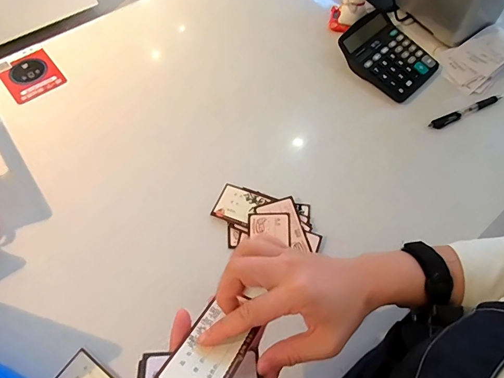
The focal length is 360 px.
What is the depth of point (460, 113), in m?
0.559
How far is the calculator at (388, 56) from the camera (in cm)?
58.7
